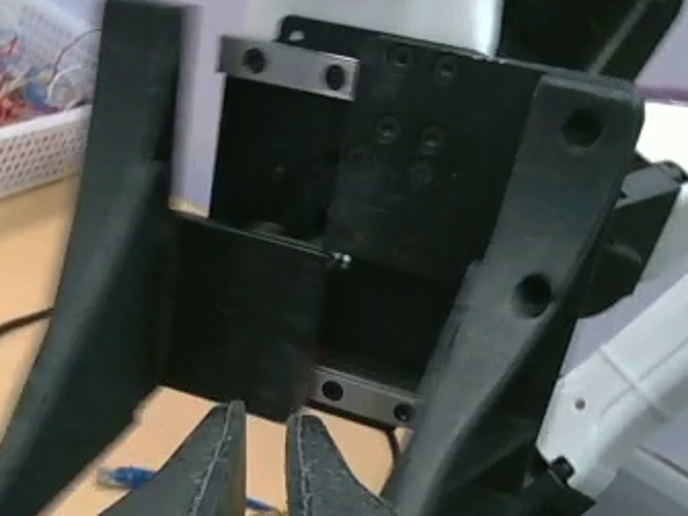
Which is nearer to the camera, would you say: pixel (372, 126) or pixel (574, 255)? pixel (574, 255)
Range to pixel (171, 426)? about 23.2 inches
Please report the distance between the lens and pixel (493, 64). about 6.8 inches
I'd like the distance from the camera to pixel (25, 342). about 23.5 inches
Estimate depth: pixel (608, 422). about 18.9 inches
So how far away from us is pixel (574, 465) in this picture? about 19.1 inches
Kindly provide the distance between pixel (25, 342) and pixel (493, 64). about 20.3 inches
